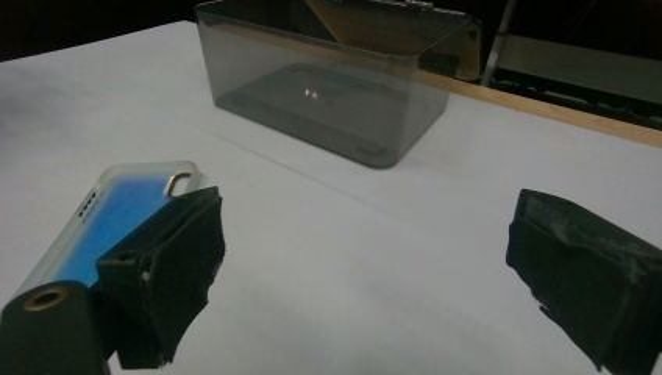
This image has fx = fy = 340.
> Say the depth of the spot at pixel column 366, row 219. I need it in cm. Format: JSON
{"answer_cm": 24.9}
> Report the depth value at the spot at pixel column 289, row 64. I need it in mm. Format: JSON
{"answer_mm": 285}
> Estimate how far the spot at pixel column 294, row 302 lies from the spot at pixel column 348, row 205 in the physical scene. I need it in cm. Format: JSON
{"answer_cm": 9.0}
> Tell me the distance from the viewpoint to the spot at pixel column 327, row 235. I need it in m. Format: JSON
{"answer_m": 0.237}
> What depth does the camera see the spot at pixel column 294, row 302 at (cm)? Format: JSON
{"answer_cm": 19.6}
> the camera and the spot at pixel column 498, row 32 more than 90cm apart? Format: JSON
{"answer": true}
